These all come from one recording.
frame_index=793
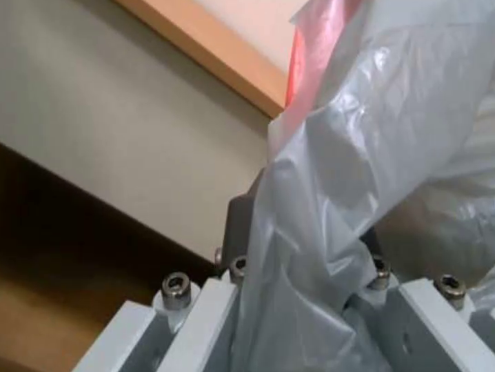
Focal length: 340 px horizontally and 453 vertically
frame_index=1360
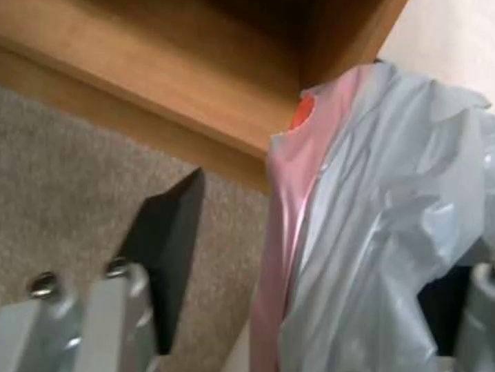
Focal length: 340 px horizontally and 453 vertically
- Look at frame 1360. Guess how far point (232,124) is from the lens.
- about 14.9 inches
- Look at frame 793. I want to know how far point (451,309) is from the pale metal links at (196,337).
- about 2.4 inches
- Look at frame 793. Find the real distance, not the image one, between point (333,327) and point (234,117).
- about 9.9 inches
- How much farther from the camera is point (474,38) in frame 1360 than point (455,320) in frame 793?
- 20.5 inches
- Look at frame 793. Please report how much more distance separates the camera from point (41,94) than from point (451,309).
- about 8.9 inches
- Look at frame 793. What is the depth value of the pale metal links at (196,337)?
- about 3.0 inches
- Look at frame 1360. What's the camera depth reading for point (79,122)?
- about 15.0 inches
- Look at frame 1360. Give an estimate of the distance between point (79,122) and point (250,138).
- about 7.5 inches
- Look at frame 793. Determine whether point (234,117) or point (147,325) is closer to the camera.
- point (147,325)
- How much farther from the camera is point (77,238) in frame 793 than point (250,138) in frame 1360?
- 8.5 inches
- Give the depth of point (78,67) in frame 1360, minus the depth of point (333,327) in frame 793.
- 10.1 inches
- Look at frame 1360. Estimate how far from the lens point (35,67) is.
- about 13.8 inches
